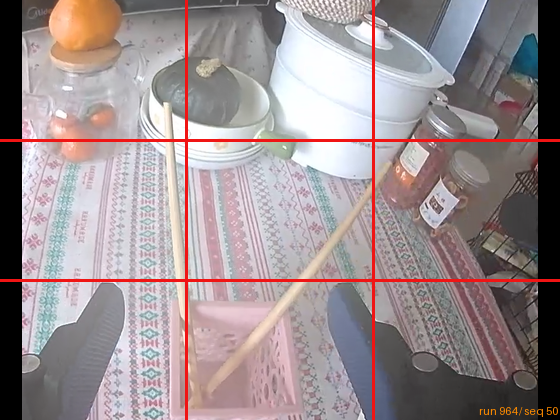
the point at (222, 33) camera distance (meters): 0.649
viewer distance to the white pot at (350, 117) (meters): 0.432
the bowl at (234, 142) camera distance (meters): 0.417
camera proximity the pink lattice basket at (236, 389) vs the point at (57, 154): pink lattice basket at (236, 389)
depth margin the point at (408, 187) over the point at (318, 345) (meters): 0.150
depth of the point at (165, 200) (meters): 0.401
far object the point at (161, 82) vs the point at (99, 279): point at (161, 82)
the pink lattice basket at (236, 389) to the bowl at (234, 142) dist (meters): 0.266
